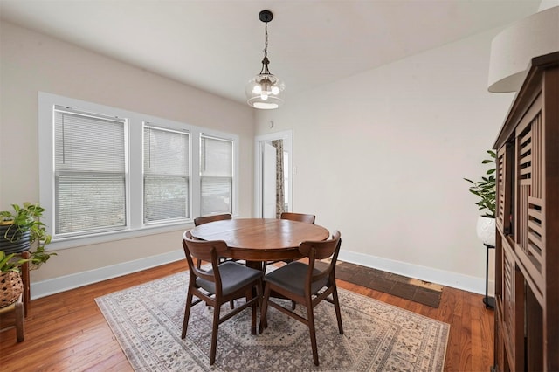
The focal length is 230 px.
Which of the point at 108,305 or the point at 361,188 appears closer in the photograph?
the point at 108,305

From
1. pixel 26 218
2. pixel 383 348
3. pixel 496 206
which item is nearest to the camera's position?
pixel 496 206

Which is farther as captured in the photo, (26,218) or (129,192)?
(129,192)

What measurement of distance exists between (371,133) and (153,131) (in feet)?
10.5

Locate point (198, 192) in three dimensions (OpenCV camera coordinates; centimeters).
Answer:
(-139, 11, 391)

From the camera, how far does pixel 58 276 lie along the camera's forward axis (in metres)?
2.54

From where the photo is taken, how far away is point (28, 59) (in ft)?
7.77

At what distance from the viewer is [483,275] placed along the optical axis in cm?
245

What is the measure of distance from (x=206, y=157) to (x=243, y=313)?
2.76 metres

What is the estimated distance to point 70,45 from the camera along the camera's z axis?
2613 mm

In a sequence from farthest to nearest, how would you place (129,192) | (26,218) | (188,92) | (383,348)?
(188,92), (129,192), (26,218), (383,348)

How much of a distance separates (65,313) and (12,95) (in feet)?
7.27

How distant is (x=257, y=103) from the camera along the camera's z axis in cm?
232

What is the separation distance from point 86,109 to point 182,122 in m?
1.19

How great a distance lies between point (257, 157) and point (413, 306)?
142 inches

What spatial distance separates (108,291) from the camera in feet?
8.37

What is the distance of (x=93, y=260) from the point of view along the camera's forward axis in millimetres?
2787

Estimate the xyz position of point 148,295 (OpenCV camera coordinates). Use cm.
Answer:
(-139, 117, 243)

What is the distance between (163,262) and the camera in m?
3.41

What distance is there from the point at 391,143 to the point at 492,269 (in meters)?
1.75

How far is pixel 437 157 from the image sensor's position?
2744mm

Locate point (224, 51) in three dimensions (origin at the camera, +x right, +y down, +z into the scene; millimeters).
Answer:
(-660, -1630, 2752)

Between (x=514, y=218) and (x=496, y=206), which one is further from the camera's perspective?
(x=496, y=206)
